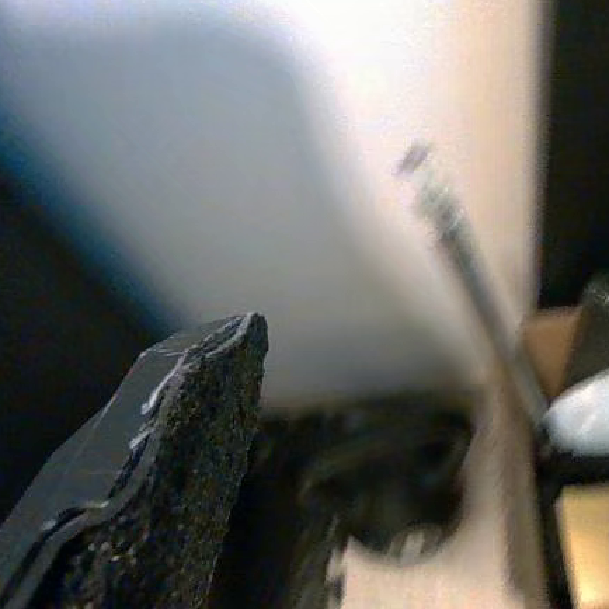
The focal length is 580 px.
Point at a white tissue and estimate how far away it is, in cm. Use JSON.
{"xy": [587, 420], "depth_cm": 43.2}
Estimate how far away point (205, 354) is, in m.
0.082
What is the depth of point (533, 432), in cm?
45.4
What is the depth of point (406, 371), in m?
0.845
